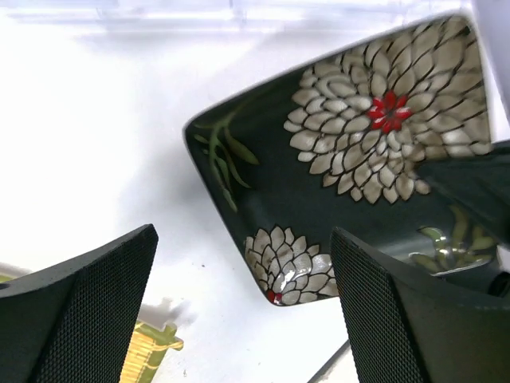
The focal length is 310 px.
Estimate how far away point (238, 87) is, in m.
0.275
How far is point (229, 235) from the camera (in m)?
0.280
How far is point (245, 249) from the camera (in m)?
0.264
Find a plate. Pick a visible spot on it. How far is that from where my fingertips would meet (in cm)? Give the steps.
Where the fingertips would meet: pixel (241, 230), depth: about 14.9 cm
Plate: pixel (312, 152), depth: about 22.0 cm
Ahead = object depth - fingertip depth = 22.0 - 14.9 = 7.1 cm
Right of the fingertips: about 4.8 cm
Down from the fingertips: about -4.7 cm
Straight-line distance = sqrt(ahead^2 + right^2 + down^2) = sqrt(7.1^2 + 4.8^2 + (-4.7)^2) = 9.8 cm
